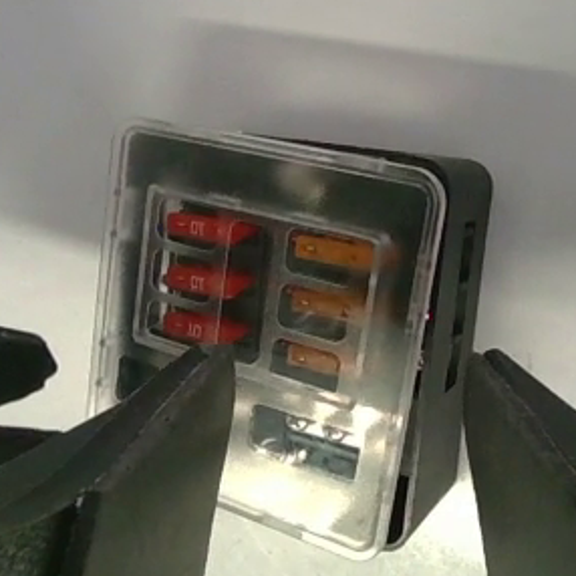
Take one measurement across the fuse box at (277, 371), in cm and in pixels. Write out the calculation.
Real size ≈ 9.1 cm
Edges: (259, 521), (306, 145)
Size in the image = √((306 − 259)² + (521 − 145)²) = 379 px
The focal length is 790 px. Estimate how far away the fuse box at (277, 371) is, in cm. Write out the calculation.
Distance = focal length × real size / size in the image = 790 × 9.1 / 379 = 19.0 cm
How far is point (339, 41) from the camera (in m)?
0.203
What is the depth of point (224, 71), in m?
0.220
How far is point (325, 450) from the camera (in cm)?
18.0
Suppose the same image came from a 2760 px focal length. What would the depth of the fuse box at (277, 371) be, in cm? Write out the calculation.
Distance = focal length × real size / size in the image = 2760 × 9.1 / 379 = 66.3 cm
